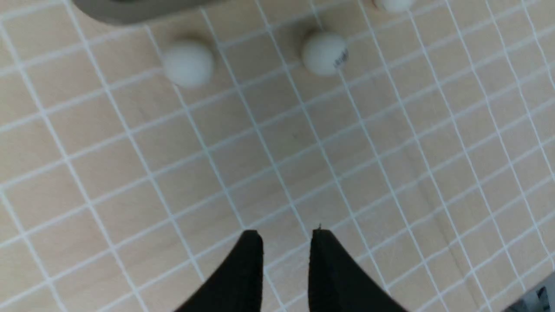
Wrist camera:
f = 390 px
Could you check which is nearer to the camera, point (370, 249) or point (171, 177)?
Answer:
point (171, 177)
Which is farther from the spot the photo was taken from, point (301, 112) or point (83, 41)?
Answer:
point (301, 112)
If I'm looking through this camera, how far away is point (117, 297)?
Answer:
30.3 cm
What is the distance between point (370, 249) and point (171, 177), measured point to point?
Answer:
19.6 cm
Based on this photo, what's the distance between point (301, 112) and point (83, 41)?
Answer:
18.6 cm
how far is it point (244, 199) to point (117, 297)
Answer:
12.3 cm
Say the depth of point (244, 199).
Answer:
33.6 cm
